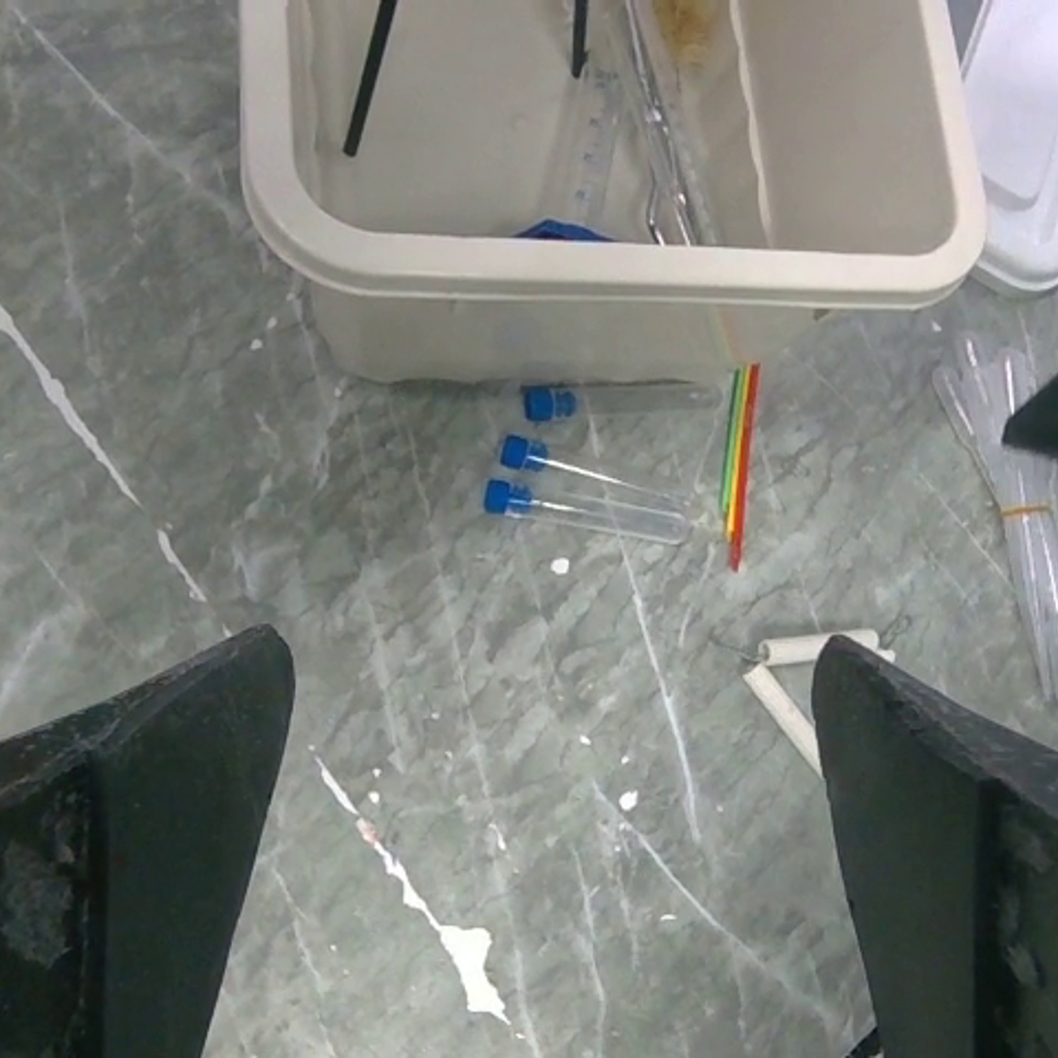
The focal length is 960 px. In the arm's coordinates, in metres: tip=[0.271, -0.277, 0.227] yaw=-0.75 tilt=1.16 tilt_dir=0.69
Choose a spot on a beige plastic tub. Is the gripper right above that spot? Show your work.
Beige plastic tub: at (840, 170)
Going straight down, the gripper lands at: (409, 723)
Offset right in the image ~ 0.134 m
Offset up in the image ~ 0.196 m
Image right, in the arm's axes = (cos(yaw), sin(yaw)) = (cos(-0.75), sin(-0.75)) = (0.732, -0.682)
Image up, in the arm's axes = (-sin(yaw), cos(yaw)) = (0.682, 0.732)
Move = offset right * image right + offset up * image up = 0.134 * (0.732, -0.682) + 0.196 * (0.682, 0.732) = (0.232, 0.052) m
Goal = tip + move = (0.271, -0.277) + (0.232, 0.052) = (0.503, -0.225) m
Distance to move = sqrt(0.232**2 + 0.052**2) = 0.238 m
Lined up (within 0.02 m)? 0.238 >= 0.02, so no
